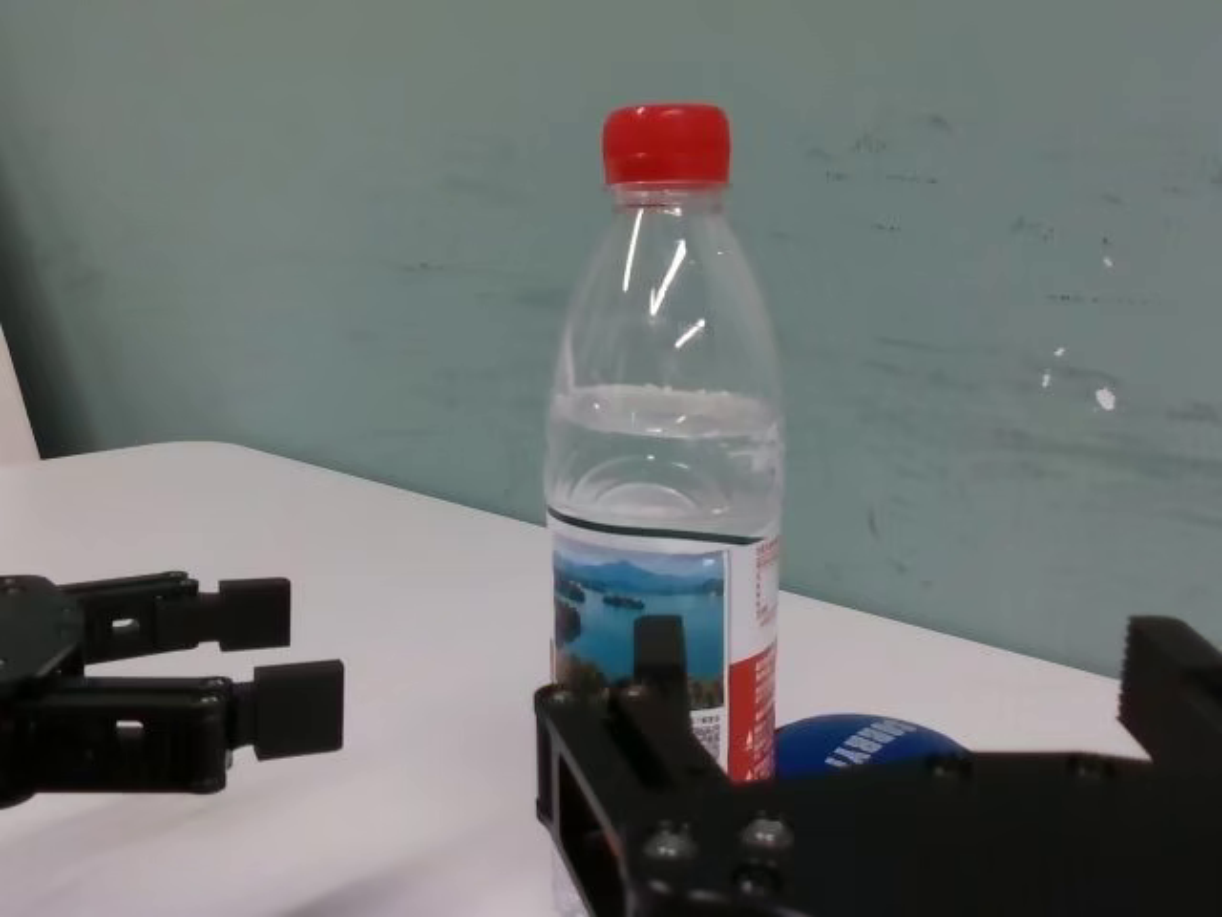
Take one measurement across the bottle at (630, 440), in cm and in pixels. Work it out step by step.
Physical span: about 6.1 cm
Opposite edges: (546, 438), (782, 444)
Span in the image = sqrt((782 - 546)^2 + (444 - 438)^2) = 236 px
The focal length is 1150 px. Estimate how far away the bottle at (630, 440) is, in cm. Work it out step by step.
Distance = focal length * physical span / span in the image = 1150 * 6.1 / 236 = 29.7 cm
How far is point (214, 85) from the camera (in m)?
0.91
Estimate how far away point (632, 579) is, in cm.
28.4
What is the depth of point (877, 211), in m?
0.56
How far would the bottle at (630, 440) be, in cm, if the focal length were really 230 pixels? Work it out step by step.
Distance = focal length * physical span / span in the image = 230 * 6.1 / 236 = 5.9 cm
